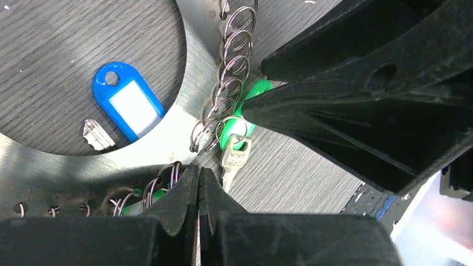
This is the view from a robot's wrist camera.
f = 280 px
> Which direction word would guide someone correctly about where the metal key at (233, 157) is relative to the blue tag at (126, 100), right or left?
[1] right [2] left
1
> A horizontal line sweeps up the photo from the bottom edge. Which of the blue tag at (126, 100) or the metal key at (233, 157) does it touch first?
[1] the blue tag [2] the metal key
2
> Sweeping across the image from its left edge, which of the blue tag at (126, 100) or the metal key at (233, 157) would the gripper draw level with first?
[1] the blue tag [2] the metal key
1
